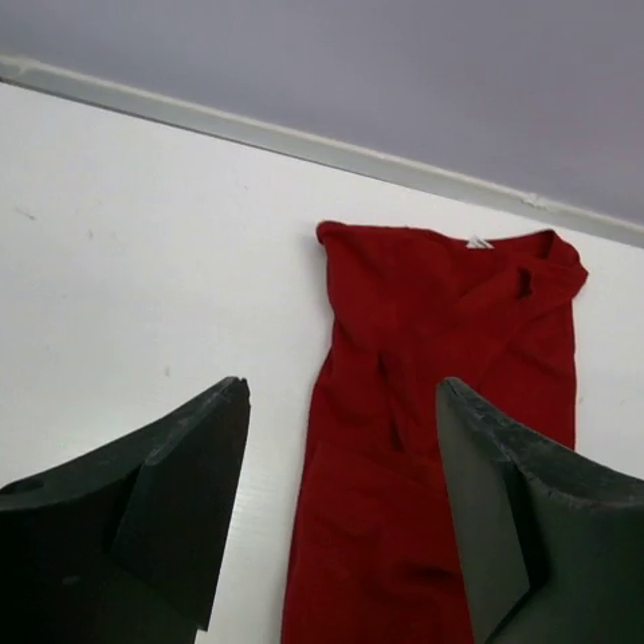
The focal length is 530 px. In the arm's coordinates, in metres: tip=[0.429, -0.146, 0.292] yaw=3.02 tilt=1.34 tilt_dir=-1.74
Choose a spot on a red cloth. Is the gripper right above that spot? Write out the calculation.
Red cloth: pixel (430, 307)
Going straight down, the gripper lands at: (277, 505)
Offset right in the picture ~ 0.122 m
Offset up in the picture ~ 0.169 m
Picture right, in the arm's axes = (cos(yaw), sin(yaw)) = (cos(3.02), sin(3.02)) = (-0.993, 0.121)
Picture up, in the arm's axes = (-sin(yaw), cos(yaw)) = (-0.121, -0.993)
Move = offset right * picture right + offset up * picture up = 0.122 * (-0.993, 0.121) + 0.169 * (-0.121, -0.993) = (-0.142, -0.153) m
New position = tip + move = (0.429, -0.146) + (-0.142, -0.153) = (0.287, -0.299) m
Distance to move = sqrt((-0.142)**2 + (-0.153)**2) = 0.209 m
Lined up (within 0.02 m)? 0.209 >= 0.02, so no
